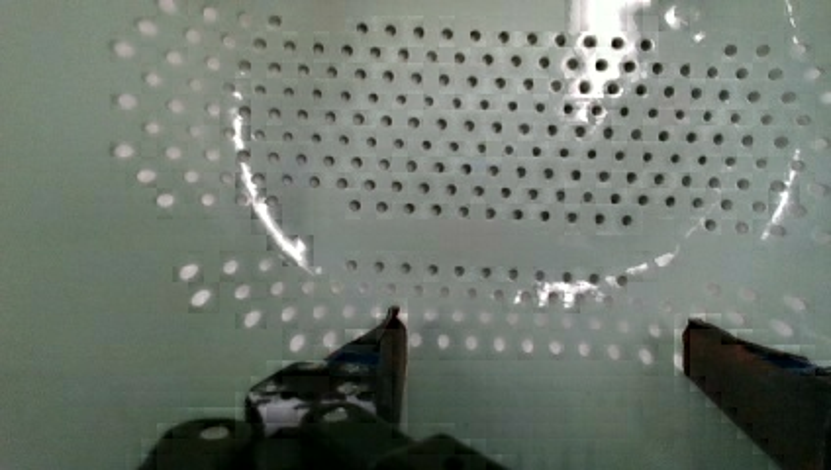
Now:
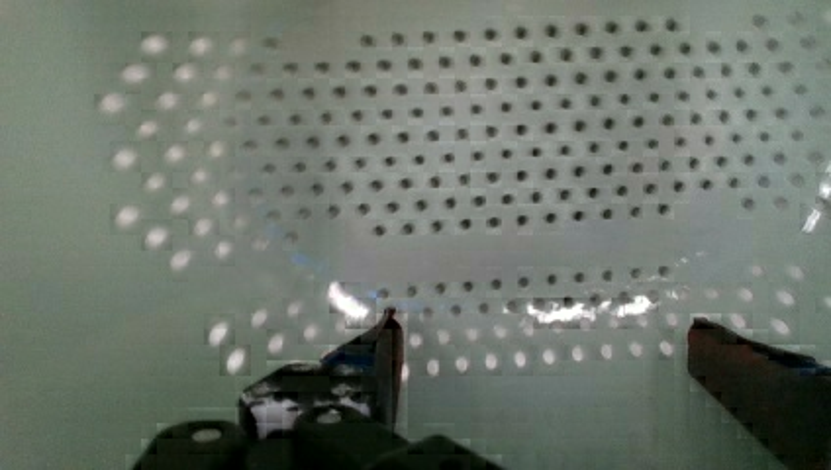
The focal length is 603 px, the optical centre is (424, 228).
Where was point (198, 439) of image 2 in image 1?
on the gripper
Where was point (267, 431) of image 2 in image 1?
on the gripper
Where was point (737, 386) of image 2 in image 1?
on the gripper
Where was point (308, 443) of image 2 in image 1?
on the gripper
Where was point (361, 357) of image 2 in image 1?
on the gripper
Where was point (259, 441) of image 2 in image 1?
on the gripper
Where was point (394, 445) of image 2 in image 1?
on the gripper
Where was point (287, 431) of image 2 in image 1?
on the gripper
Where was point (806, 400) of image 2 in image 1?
on the gripper
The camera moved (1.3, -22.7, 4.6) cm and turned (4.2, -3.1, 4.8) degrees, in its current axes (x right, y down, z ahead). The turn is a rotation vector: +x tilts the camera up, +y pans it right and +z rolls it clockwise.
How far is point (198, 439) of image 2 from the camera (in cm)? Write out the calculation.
Match in image 1: it moves with the camera, so can't triangulate
Estimated depth ≈ 9.5 cm
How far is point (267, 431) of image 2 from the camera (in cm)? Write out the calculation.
Match in image 1: it moves with the camera, so can't triangulate
Estimated depth ≈ 10.6 cm
